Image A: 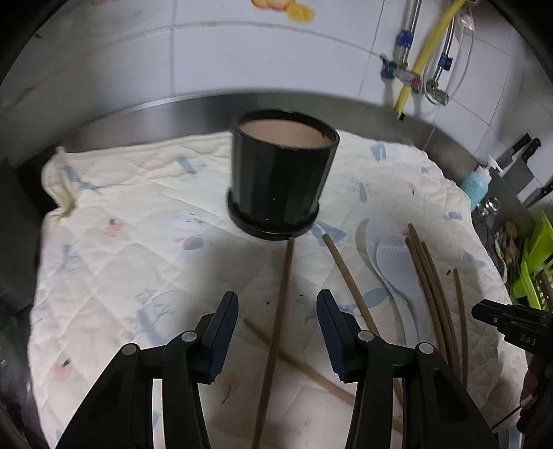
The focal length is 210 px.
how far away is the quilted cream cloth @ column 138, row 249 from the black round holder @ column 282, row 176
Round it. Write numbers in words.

seven inches

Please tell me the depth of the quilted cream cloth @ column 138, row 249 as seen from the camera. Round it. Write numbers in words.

eight inches

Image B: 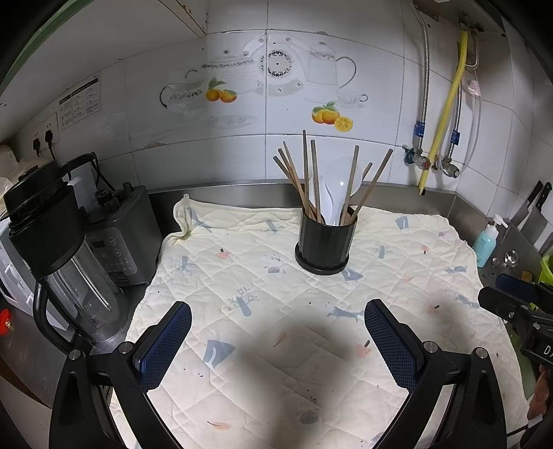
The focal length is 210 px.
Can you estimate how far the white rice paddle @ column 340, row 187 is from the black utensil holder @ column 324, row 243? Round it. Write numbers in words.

five inches

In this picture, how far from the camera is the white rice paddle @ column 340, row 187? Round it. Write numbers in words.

fifteen inches

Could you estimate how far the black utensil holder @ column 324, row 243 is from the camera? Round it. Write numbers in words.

fourteen inches

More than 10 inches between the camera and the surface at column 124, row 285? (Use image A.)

no

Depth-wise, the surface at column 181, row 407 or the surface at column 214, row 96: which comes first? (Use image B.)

the surface at column 181, row 407

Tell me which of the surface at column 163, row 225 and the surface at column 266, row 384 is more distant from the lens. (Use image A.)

the surface at column 163, row 225

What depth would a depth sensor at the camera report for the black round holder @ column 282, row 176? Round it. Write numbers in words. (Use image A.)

seven inches

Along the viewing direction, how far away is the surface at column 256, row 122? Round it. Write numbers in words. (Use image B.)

sixteen inches

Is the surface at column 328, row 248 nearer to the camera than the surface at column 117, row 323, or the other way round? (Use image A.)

the surface at column 117, row 323

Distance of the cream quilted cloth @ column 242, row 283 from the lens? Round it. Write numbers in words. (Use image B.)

fifteen inches

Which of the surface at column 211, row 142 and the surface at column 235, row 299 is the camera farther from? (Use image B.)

the surface at column 211, row 142

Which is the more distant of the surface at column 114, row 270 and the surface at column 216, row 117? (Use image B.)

the surface at column 216, row 117

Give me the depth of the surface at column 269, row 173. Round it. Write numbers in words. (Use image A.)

seven inches

